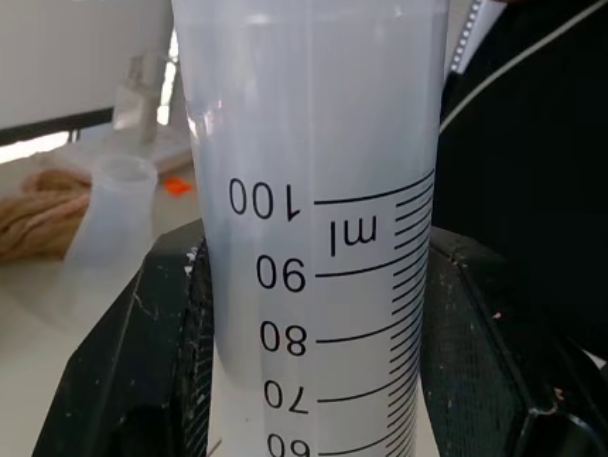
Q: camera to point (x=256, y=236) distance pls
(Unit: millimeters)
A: 76 millimeters
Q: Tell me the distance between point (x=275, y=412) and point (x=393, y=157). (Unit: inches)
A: 1.7 inches
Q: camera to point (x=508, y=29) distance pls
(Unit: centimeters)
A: 69.8 centimeters
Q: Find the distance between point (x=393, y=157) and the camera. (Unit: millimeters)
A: 74 millimeters
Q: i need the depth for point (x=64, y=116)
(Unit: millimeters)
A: 897 millimeters
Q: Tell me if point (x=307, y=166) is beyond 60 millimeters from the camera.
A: Yep
